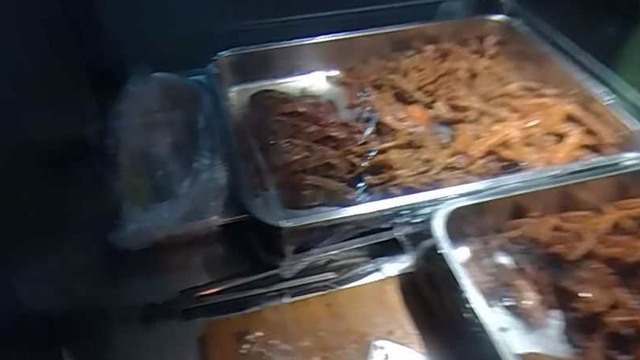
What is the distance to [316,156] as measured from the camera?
66.5cm

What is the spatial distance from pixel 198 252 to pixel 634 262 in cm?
54.3

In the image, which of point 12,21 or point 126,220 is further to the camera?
point 12,21

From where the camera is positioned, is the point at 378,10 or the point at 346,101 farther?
the point at 378,10

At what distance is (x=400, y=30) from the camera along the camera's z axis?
90.7 centimetres

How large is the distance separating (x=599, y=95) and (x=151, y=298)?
775 millimetres

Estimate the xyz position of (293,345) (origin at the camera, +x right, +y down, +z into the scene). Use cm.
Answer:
(-3.0, 18.4, 50.4)

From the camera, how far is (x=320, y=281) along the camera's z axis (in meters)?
0.592

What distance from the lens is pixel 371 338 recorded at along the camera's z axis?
0.534 meters

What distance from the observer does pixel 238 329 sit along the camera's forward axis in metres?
0.513

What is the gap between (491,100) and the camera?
2.627 feet

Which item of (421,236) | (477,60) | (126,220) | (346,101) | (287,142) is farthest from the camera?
(477,60)

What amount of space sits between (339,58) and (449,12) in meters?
0.277

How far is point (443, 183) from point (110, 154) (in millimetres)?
466

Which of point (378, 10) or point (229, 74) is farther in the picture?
point (378, 10)

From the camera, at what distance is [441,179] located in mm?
624

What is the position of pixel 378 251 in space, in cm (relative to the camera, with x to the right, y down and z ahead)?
(7.7, 9.5, 61.3)

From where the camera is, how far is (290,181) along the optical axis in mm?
628

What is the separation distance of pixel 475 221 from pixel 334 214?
0.608 feet

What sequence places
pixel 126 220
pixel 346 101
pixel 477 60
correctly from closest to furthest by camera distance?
pixel 126 220 < pixel 346 101 < pixel 477 60

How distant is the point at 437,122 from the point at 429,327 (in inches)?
13.91

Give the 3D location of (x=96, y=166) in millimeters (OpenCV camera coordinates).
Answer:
(-336, -20, 641)

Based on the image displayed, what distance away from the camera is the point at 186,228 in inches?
22.19
